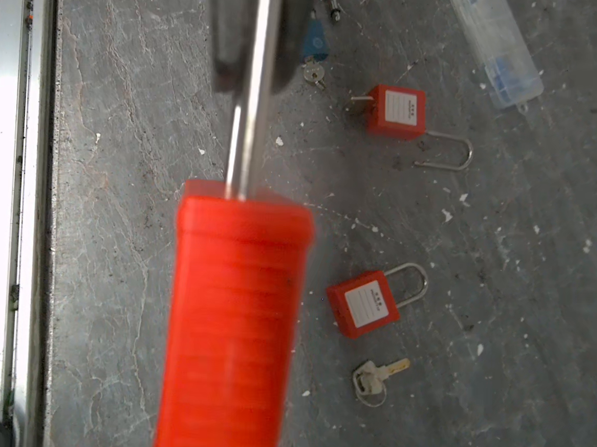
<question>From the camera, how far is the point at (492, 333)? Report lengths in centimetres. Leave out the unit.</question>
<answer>38.0</answer>
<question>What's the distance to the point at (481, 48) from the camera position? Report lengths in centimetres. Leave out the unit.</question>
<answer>39.7</answer>
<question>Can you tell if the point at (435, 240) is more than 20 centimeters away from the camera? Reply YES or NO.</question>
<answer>YES</answer>
